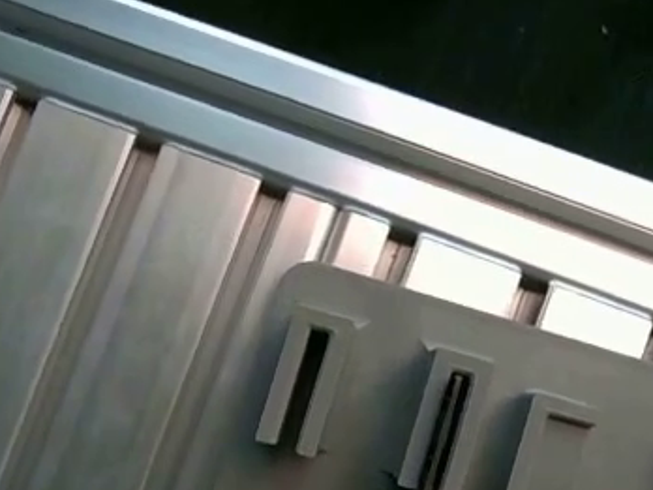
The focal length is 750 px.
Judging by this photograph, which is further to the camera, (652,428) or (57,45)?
(57,45)

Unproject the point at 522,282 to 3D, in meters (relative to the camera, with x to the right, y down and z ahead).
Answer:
(0.055, 0.011, 0.210)

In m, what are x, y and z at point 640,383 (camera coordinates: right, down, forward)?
(0.085, 0.038, 0.198)

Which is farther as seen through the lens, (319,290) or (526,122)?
(526,122)

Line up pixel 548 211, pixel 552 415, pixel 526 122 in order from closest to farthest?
pixel 552 415 < pixel 548 211 < pixel 526 122

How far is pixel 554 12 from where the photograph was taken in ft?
3.547

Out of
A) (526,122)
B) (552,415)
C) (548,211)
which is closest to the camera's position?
(552,415)

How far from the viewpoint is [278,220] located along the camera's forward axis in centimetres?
21.0

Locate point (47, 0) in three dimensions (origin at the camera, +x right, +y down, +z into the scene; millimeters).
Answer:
(-78, -68, 216)

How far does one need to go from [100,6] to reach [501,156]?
0.394 feet

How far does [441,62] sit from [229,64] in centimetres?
88.5

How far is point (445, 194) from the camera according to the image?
213 mm

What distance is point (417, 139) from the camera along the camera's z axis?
0.215 metres

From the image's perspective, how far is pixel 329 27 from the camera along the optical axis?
106.0 cm

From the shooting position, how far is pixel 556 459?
0.630 feet

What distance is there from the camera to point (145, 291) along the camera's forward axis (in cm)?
20.6

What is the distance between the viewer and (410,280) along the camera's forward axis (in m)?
0.208

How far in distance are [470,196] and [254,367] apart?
77 millimetres

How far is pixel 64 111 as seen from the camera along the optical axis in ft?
0.699

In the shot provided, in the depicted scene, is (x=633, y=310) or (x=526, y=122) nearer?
(x=633, y=310)

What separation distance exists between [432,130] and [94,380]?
11.7 centimetres

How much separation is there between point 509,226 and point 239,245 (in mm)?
76

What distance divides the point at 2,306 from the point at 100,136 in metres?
0.055
